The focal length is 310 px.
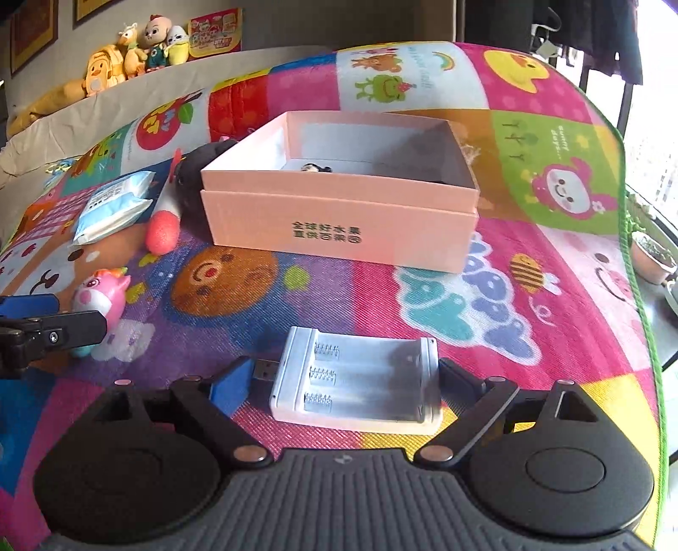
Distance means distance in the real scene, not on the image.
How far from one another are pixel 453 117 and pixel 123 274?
397 millimetres

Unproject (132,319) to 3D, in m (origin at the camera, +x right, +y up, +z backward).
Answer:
(-0.145, -0.024, -0.181)

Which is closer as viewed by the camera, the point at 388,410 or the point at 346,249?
the point at 388,410

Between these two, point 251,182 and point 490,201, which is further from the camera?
point 490,201

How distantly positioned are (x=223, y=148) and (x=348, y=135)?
0.160 meters

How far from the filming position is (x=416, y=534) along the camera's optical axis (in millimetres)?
35

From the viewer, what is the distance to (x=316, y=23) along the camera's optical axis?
0.880m

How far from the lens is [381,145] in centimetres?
34.6

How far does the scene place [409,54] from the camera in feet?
1.200

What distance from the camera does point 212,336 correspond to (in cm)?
17.6

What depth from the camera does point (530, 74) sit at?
34.1 centimetres

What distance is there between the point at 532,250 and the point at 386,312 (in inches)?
6.42

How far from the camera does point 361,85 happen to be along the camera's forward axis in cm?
35.7

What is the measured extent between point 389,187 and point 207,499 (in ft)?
0.596

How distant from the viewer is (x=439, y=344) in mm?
173

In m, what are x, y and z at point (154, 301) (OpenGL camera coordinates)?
(-0.134, -0.012, -0.195)

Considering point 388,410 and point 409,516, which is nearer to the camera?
point 409,516

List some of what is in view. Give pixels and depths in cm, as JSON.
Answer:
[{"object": "white battery holder", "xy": [356, 383], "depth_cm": 12.4}, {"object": "colourful mat", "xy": [530, 296], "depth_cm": 20.2}, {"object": "pink cardboard box", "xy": [339, 224], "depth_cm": 20.9}]
